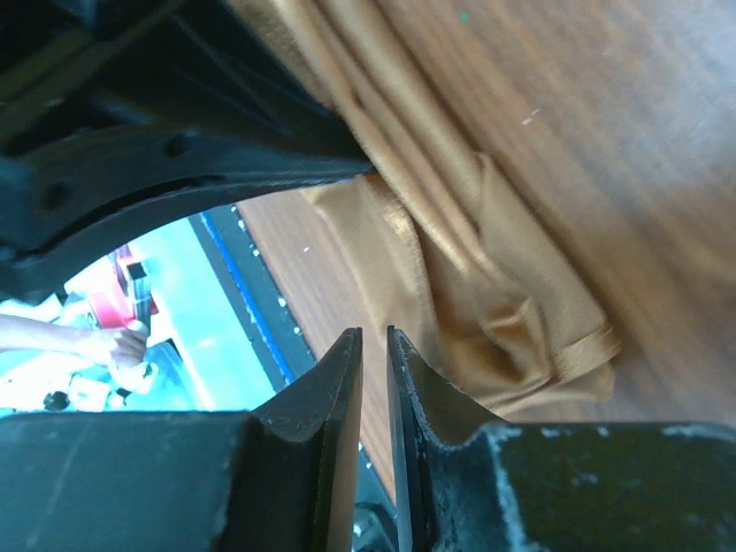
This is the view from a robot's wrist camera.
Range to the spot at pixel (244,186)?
5.8 inches.
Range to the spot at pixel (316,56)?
6.6 inches.
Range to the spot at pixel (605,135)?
4.4 inches.
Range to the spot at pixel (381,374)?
10.0 inches.
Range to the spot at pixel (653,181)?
4.2 inches.
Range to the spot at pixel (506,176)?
5.5 inches.
